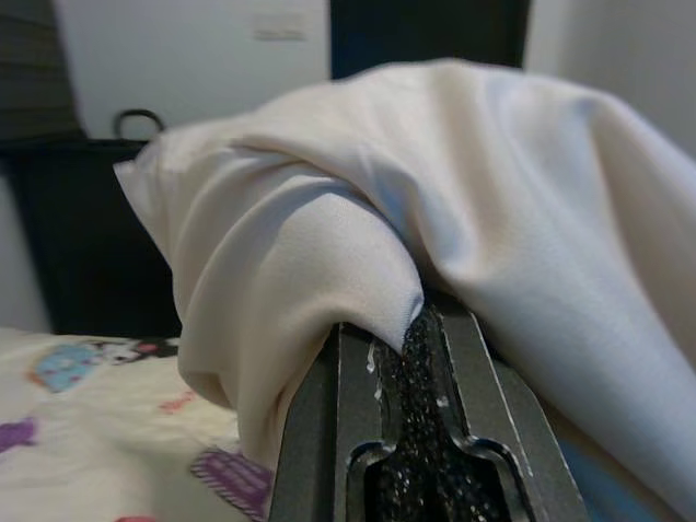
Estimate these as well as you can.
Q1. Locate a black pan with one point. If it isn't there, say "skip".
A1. skip

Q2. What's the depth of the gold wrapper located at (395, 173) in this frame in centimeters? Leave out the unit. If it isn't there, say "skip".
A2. skip

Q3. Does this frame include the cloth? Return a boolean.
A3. True

